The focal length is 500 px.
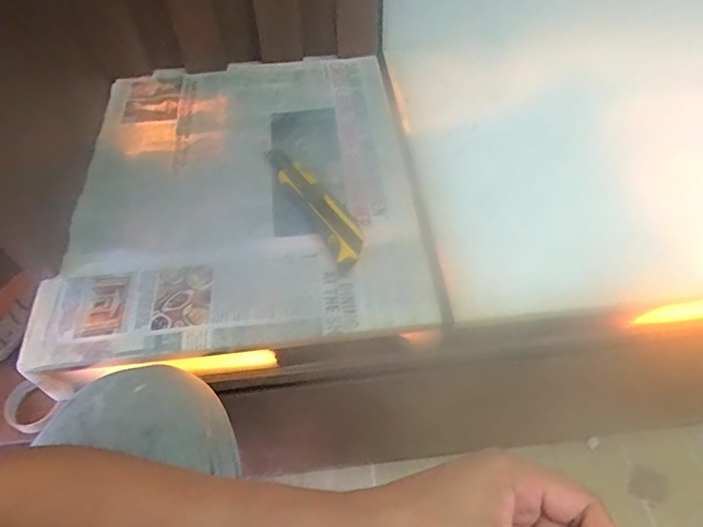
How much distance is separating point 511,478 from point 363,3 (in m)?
0.597

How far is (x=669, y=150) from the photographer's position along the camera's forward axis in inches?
25.72

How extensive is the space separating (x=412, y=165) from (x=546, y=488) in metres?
0.373

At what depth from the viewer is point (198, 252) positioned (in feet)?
1.616

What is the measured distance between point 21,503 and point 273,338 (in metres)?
0.205

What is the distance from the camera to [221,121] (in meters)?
0.601

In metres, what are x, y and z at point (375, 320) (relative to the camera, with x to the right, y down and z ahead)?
(0.021, 0.049, 0.437)

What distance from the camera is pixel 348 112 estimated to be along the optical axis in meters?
0.609

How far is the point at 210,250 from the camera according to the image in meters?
0.494

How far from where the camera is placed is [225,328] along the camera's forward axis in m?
0.433

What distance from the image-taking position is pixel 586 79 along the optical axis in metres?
0.657

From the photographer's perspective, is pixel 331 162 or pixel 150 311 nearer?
pixel 150 311

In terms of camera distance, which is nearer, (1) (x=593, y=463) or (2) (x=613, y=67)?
(2) (x=613, y=67)

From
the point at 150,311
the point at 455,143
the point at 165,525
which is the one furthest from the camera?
the point at 455,143

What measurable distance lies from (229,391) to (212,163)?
9.82 inches

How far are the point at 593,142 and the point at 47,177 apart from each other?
29.43 inches

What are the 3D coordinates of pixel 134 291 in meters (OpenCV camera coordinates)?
(-0.198, 0.026, 0.458)

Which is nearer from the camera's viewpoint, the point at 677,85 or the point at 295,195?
the point at 295,195

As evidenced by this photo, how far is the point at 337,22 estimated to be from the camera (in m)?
0.651

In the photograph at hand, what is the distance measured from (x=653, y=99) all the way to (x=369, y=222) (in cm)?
43.9

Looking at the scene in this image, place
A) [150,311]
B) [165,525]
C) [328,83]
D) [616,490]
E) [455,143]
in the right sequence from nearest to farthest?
[165,525], [150,311], [455,143], [328,83], [616,490]

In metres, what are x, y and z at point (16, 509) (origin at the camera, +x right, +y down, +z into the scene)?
(-0.176, 0.129, 0.264)

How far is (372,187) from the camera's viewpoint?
53.3cm
